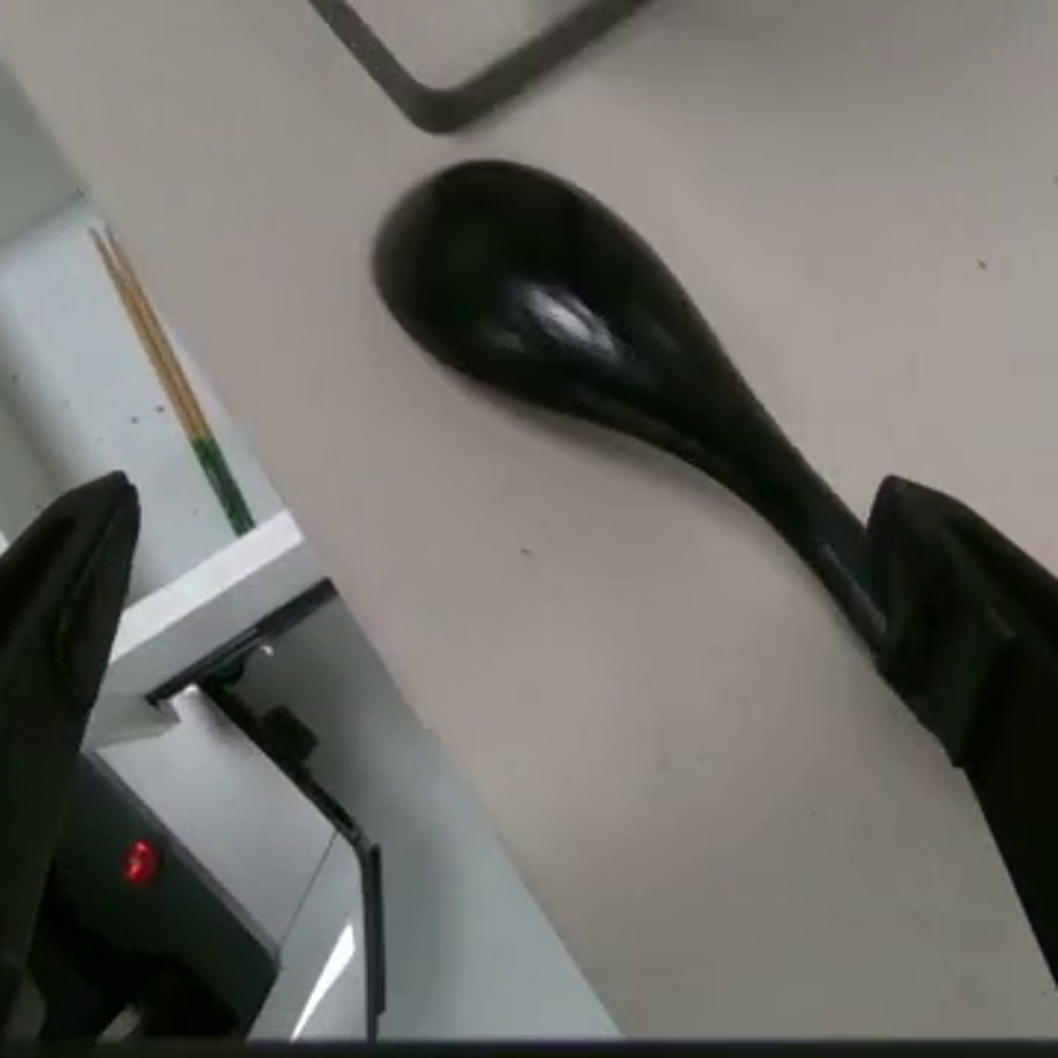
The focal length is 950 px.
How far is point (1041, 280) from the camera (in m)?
0.171
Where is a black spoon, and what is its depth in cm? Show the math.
Location: (527, 289)
Edge pixels: (399, 201), (829, 489)
Span in the image = sqrt((829 - 399)^2 + (489 - 201)^2) = 518 px
Actual span: about 8.4 cm
Depth = focal length * actual span / span in the image = 950 * 8.4 / 518 = 15.4 cm
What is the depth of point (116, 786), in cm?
70.0
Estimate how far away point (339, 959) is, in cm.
68.1
